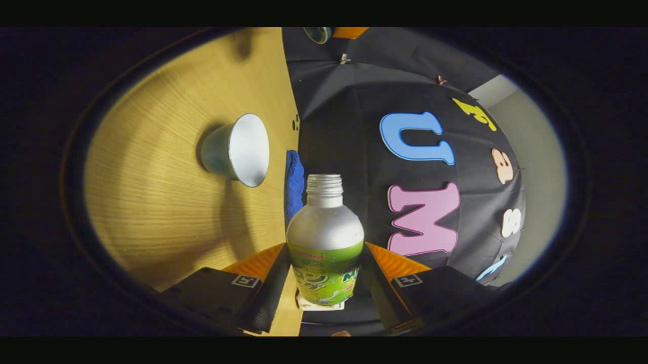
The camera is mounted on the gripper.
> Quick one: depth of the surface at (360, 174)?
21.8 inches
> Need the closer of the surface at (375, 177) and the surface at (330, 197) to the camera.
the surface at (330, 197)
> the surface at (270, 173) further from lens than the surface at (413, 109)
(yes/no)
no
> Which is further off, the surface at (304, 130) or the surface at (201, 224)?
the surface at (304, 130)
